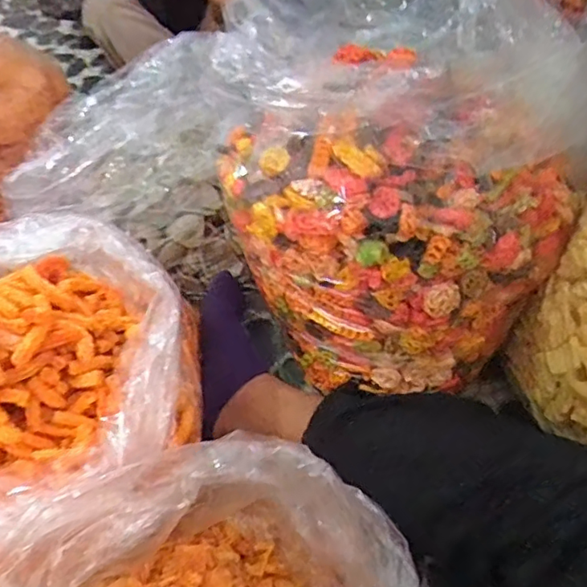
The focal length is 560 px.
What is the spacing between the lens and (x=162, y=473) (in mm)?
419

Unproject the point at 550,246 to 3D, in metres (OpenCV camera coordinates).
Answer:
(0.271, -0.050, 0.593)

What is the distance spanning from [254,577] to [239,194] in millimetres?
383

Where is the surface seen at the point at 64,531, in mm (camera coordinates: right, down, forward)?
(-171, 178, 412)

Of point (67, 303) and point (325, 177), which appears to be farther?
point (67, 303)

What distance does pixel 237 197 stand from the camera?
0.601 meters

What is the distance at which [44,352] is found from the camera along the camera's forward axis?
0.541m

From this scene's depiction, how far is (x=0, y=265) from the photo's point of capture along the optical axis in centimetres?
65.9

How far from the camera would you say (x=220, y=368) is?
861 millimetres

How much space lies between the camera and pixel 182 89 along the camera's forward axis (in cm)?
74.0

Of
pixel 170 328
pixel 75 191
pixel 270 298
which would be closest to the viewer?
pixel 170 328

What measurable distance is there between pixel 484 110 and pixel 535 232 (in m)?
0.162

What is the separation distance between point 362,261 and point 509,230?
15.1cm

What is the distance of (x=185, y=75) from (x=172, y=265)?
0.869 ft

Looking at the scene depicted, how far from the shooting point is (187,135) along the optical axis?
33.65 inches

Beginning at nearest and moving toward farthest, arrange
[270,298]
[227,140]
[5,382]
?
[5,382], [227,140], [270,298]

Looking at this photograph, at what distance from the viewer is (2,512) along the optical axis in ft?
1.512

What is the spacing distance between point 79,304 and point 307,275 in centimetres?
25.1

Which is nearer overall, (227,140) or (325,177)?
(325,177)

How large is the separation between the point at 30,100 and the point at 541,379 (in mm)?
842

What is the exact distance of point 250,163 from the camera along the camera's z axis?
22.40 inches

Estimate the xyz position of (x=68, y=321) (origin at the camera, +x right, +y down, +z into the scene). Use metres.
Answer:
(-0.234, 0.029, 0.577)

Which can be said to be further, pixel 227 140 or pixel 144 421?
pixel 227 140
